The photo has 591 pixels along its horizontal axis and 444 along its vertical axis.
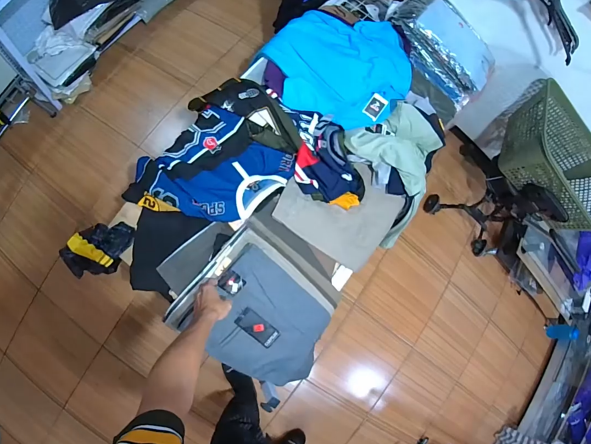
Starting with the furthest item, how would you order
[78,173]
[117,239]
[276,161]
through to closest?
[78,173] → [276,161] → [117,239]

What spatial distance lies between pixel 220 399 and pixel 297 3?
1.599 m

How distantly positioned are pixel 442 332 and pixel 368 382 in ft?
1.500

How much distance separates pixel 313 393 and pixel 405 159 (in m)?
1.074

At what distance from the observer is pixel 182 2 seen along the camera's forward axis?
152.6 centimetres

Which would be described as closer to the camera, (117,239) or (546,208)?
(117,239)

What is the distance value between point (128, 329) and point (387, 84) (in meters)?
1.389

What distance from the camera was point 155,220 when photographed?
34.13 inches

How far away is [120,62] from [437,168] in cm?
178.5

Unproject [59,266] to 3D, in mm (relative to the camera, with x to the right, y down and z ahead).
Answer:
(-1021, 178, 1197)

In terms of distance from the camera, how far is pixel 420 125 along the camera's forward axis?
1005mm

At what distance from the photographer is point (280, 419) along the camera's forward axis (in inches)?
52.13

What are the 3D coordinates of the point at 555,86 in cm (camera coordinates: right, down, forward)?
(101.1, -53.3, 92.5)

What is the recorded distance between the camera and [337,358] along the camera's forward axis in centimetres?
144.0

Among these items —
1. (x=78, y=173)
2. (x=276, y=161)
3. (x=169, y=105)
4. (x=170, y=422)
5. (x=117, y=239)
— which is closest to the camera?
(x=170, y=422)

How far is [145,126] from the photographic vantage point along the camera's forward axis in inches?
54.81

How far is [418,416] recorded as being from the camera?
1425 mm

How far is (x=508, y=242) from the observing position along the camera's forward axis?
1532 mm

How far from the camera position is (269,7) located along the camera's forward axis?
1664 mm

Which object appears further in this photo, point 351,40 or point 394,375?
point 394,375

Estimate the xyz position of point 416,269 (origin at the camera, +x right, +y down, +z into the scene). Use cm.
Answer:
(57.3, 21.4, 151.3)

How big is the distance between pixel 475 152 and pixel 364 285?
909mm

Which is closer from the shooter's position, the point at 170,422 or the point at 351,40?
the point at 170,422
